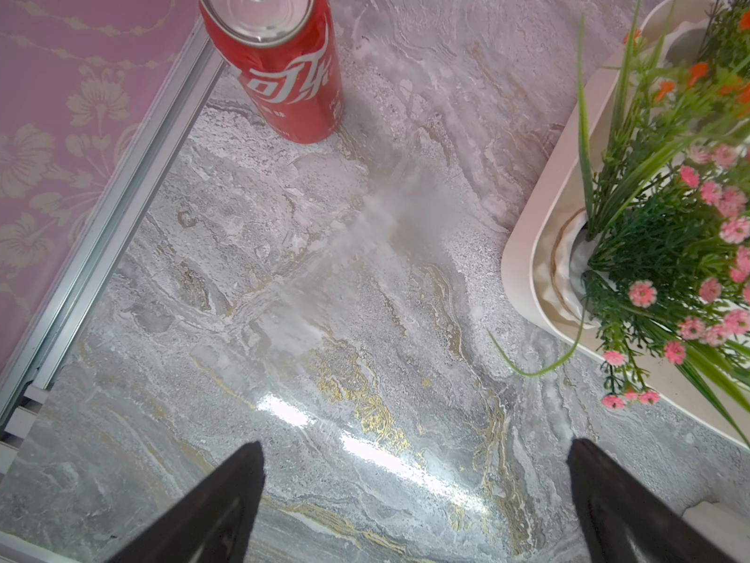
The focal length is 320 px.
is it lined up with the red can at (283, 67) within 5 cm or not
no
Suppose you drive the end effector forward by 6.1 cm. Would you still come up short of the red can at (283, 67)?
yes
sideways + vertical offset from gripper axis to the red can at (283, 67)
left 6.9 cm and up 10.4 cm
